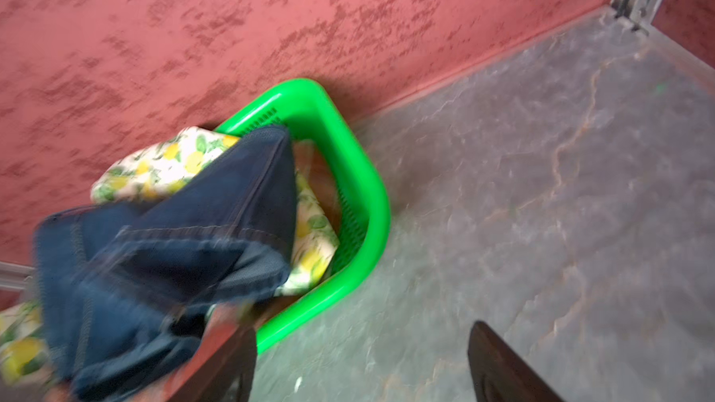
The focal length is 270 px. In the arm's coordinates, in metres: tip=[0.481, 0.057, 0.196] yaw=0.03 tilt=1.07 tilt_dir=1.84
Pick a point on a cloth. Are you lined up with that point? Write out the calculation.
Cloth: pixel (160, 168)
Spot straight below the gripper: (438, 353)
Error right in the image ≈ -0.297 m
Error up in the image ≈ 0.193 m
Image right, in the arm's axes = (cos(yaw), sin(yaw)) = (cos(0.03), sin(0.03)) = (1.000, 0.030)
Image up, in the arm's axes = (-sin(yaw), cos(yaw)) = (-0.030, 1.000)
Move = error right × image right + error up × image up = -0.297 × (1.000, 0.030) + 0.193 × (-0.030, 1.000) = (-0.303, 0.184) m
Goal = tip + move = (0.481, 0.057) + (-0.303, 0.184) = (0.178, 0.241) m
Distance to move = √((-0.303)² + 0.184²) = 0.354 m
Lined up (within 0.02 m)? 0.354 ≥ 0.02, so no
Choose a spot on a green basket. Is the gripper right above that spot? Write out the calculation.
Green basket: pixel (297, 106)
Spot straight below the gripper: (438, 353)
Error right in the image ≈ -0.121 m
Error up in the image ≈ 0.258 m
Image right, in the arm's axes = (cos(yaw), sin(yaw)) = (cos(0.03), sin(0.03)) = (1.000, 0.030)
Image up, in the arm's axes = (-sin(yaw), cos(yaw)) = (-0.030, 1.000)
Move = error right × image right + error up × image up = -0.121 × (1.000, 0.030) + 0.258 × (-0.030, 1.000) = (-0.129, 0.254) m
Goal = tip + move = (0.481, 0.057) + (-0.129, 0.254) = (0.352, 0.311) m
Distance to move = √((-0.129)² + 0.254²) = 0.285 m
Lined up (within 0.02 m)? 0.285 ≥ 0.02, so no
